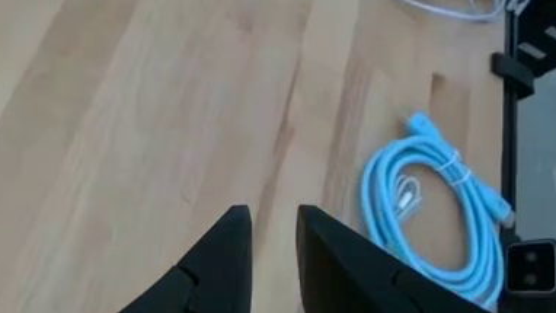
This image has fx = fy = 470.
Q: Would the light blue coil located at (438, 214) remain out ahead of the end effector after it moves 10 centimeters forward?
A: Yes
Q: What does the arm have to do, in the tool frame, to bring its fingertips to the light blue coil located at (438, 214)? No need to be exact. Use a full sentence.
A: In the end effector's own frame, reaching the light blue coil located at (438, 214) takes a move of 7 inches right, 6 inches down and 10 inches forward.
